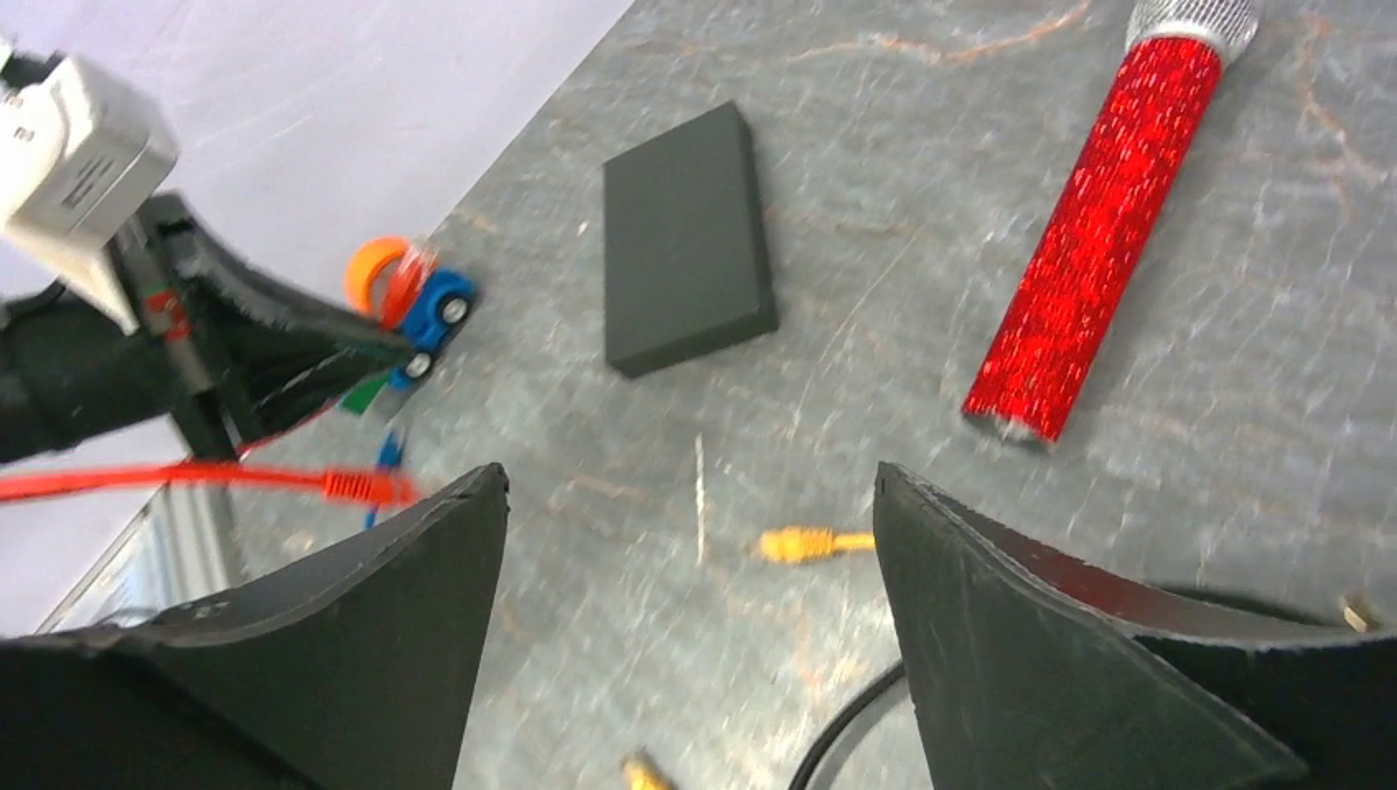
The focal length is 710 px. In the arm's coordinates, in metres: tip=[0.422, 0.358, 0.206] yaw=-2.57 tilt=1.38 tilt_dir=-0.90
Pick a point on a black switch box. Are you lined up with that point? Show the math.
Black switch box: pixel (691, 303)
Spot straight below the gripper: (899, 620)
Error right in the image ~ -0.087 m
Error up in the image ~ 0.174 m
Image right, in the arm's axes = (cos(yaw), sin(yaw)) = (cos(-2.57), sin(-2.57)) = (-0.841, -0.541)
Image up, in the arm's axes = (-sin(yaw), cos(yaw)) = (0.541, -0.841)
Move = error right * image right + error up * image up = -0.087 * (-0.841, -0.541) + 0.174 * (0.541, -0.841) = (0.167, -0.099) m
Goal = tip + move = (0.422, 0.358) + (0.167, -0.099) = (0.589, 0.259) m
Length of the move = sqrt(0.167**2 + (-0.099)**2) = 0.194 m
Lined up (within 0.02 m)? 0.194 >= 0.02, so no
